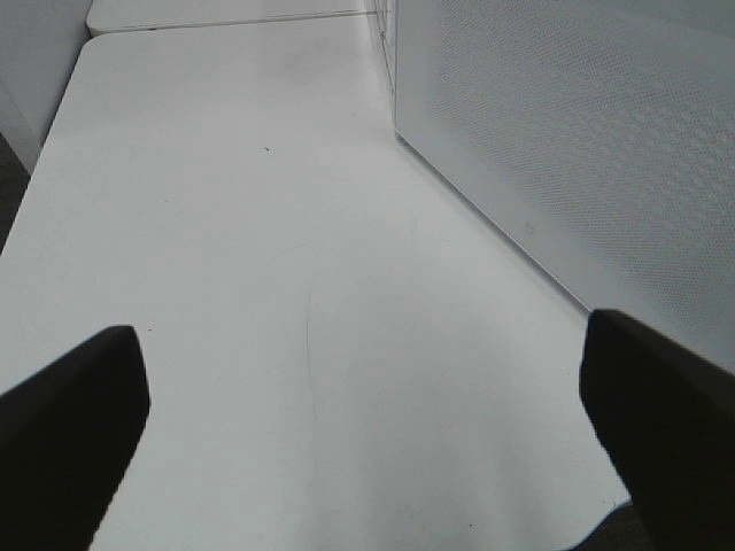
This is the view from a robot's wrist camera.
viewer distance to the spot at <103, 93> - 603 mm.
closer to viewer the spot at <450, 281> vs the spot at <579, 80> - The spot at <579, 80>.
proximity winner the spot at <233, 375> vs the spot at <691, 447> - The spot at <691, 447>.
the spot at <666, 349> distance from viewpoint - 101 mm.
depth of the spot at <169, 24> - 685 mm.
